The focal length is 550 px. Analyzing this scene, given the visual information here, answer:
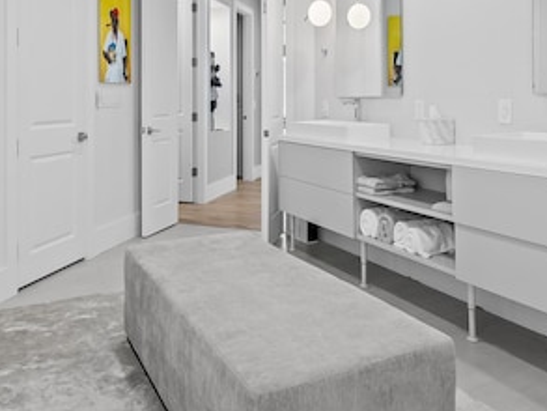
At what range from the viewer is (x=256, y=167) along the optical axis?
308 inches

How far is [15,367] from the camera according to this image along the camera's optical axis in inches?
94.9

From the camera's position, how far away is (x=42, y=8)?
324cm

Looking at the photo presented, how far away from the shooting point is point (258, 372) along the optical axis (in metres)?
1.43

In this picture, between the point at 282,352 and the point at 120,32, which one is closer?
the point at 282,352

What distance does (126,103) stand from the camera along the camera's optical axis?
4.32 metres

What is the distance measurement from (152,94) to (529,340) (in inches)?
126

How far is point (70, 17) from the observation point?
3481mm

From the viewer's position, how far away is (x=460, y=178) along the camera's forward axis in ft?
8.53

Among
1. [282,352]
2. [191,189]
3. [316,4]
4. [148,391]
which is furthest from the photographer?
[191,189]

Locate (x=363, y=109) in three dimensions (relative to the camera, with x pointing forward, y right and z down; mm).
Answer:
(3958, 637, -713)

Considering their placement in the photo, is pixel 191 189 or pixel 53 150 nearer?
pixel 53 150

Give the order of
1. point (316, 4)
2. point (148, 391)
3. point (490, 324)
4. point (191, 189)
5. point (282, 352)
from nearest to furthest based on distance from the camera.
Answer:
point (282, 352) → point (148, 391) → point (490, 324) → point (316, 4) → point (191, 189)

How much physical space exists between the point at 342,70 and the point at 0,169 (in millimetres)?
2473

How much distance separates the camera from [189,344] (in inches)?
67.5

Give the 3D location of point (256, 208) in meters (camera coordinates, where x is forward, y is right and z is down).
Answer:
(5.95, -0.20, 0.00)

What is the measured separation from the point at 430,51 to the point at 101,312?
246 centimetres

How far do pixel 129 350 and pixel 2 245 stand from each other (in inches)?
46.0

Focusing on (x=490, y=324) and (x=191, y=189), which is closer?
(x=490, y=324)

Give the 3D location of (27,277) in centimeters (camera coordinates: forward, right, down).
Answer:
(338, -153, 43)

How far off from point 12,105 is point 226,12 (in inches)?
162

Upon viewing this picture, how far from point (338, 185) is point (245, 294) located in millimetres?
1670

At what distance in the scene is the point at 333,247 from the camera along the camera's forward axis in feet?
14.4
